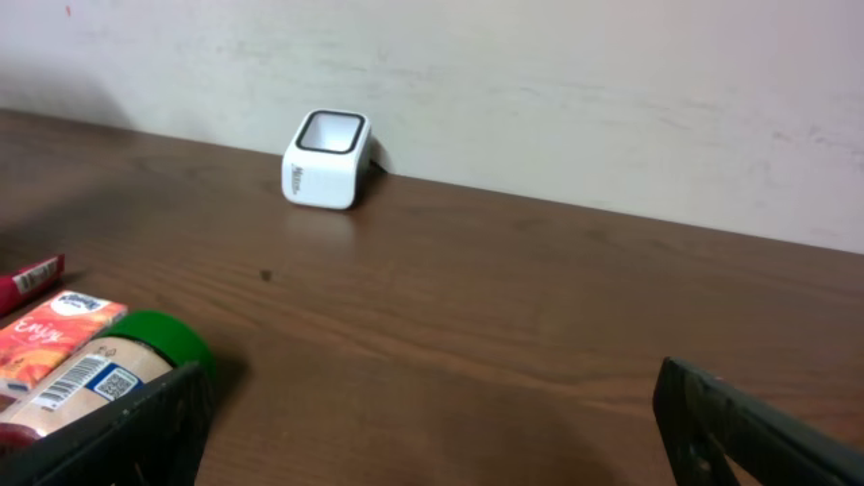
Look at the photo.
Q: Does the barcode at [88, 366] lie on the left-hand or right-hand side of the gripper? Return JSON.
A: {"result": "left"}
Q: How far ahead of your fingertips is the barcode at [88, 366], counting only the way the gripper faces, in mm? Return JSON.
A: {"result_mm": 96}
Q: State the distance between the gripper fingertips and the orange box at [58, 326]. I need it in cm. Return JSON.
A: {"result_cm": 31.1}
